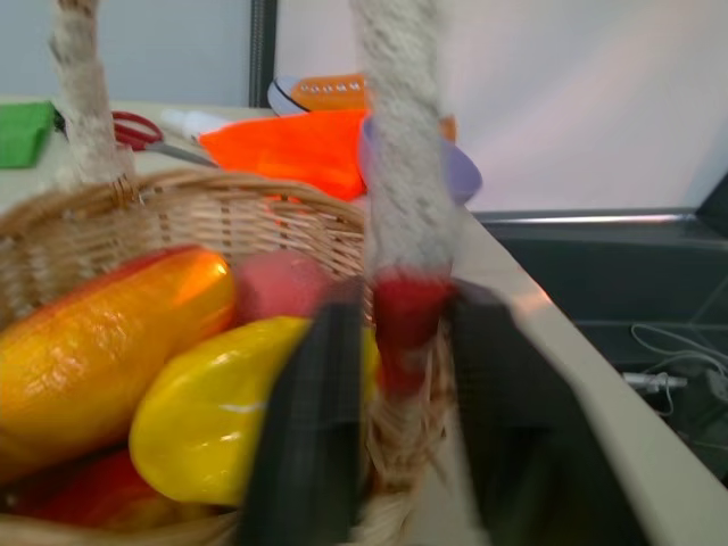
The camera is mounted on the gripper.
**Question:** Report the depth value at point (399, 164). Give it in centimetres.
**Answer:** Maybe 8.8cm.

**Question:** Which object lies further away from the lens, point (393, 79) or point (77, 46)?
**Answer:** Point (77, 46) is deeper.

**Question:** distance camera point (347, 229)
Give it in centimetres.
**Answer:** Approximately 25.3cm.

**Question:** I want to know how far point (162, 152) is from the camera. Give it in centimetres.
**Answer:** Somewhere near 47.9cm.

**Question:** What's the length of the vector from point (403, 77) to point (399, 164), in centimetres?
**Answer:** Best guess: 1.7cm.

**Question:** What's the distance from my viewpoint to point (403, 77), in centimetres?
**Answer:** The camera is 8.8cm from point (403, 77).

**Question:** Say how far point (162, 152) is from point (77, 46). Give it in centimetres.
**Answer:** It's about 32.1cm.

